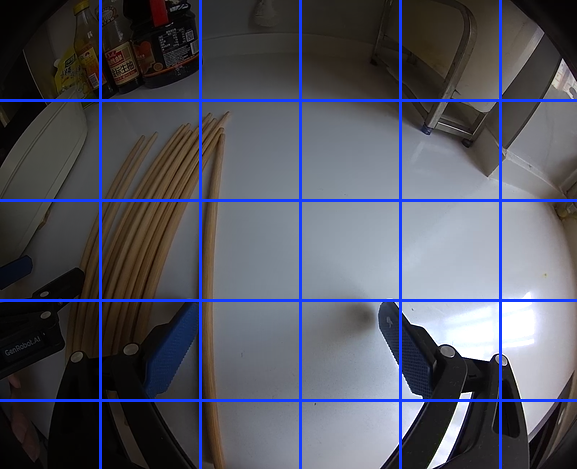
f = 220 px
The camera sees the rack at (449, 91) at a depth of 5.1in.
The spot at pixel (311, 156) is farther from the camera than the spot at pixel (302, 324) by 1.9in.
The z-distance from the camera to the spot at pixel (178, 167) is 5.9in.
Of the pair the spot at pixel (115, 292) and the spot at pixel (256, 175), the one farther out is the spot at pixel (256, 175).
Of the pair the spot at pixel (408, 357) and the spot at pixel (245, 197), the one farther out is the spot at pixel (245, 197).
